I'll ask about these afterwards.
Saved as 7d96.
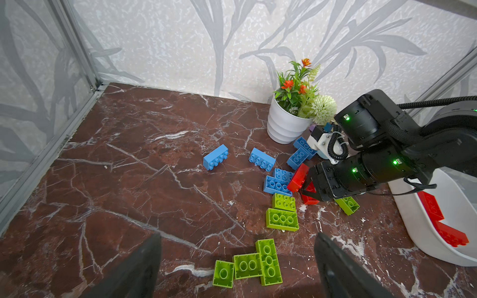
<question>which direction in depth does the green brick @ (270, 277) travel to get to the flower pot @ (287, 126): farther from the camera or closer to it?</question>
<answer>Farther</answer>
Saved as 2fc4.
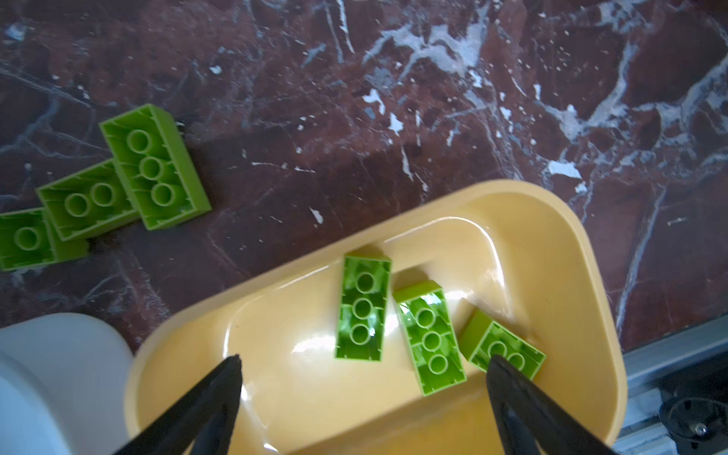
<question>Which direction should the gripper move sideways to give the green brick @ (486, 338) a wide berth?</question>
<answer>Left</answer>
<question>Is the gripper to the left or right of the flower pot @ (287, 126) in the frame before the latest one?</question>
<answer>Left</answer>
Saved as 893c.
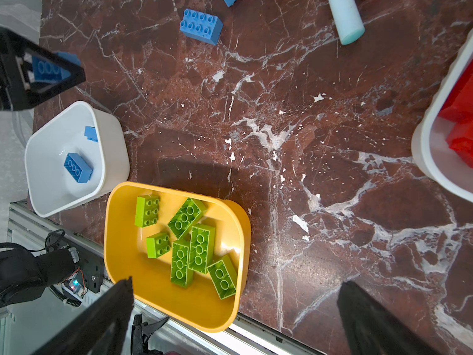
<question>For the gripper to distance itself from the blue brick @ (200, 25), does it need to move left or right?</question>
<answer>Right</answer>
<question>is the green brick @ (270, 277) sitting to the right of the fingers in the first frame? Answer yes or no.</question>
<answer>Yes</answer>
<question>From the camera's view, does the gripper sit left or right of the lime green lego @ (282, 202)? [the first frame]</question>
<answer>Left</answer>
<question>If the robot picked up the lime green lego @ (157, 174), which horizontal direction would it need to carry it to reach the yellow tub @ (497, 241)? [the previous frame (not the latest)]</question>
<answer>Right</answer>
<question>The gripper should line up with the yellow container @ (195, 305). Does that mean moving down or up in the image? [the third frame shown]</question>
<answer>Down</answer>
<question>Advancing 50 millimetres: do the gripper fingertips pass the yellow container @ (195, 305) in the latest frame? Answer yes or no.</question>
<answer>No</answer>
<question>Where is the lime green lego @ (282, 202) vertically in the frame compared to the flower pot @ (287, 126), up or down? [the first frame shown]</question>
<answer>Down</answer>
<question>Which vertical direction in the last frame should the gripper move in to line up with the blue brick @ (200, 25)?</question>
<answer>Up</answer>
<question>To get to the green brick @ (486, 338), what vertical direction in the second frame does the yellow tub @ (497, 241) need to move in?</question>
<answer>Down</answer>
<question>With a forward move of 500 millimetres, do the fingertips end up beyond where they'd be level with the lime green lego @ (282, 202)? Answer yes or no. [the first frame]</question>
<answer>Yes</answer>
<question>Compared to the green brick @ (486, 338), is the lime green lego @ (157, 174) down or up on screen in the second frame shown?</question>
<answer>Up</answer>
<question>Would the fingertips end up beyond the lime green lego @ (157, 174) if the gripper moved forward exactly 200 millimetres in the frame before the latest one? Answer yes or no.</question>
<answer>Yes</answer>
